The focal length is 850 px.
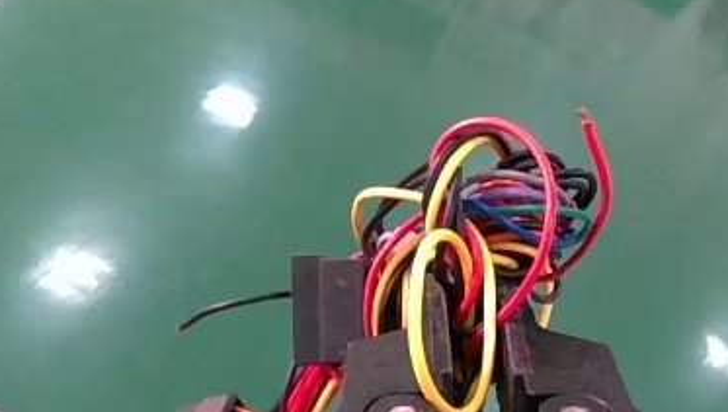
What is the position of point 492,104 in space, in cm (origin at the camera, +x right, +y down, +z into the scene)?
(40.6, -31.2, 269.1)

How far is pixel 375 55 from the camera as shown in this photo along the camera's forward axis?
2.706m

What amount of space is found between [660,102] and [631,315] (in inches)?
50.05

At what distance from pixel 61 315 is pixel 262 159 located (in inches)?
27.71

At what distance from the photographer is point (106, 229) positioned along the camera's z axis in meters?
1.764

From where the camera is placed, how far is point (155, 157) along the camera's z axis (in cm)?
199.1

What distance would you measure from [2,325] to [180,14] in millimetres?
1236

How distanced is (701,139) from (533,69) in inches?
25.05

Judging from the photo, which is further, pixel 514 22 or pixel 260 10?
pixel 514 22

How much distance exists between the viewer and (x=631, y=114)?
9.566 ft

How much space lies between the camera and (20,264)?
162.0cm

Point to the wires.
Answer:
[473, 221]

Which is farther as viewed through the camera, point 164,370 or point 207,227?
point 207,227

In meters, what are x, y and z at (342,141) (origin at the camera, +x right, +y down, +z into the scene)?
(-0.053, -0.165, 2.290)

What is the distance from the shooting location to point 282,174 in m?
2.095

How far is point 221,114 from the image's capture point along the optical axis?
7.214ft

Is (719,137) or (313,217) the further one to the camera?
(719,137)

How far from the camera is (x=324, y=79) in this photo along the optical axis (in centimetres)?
249.7
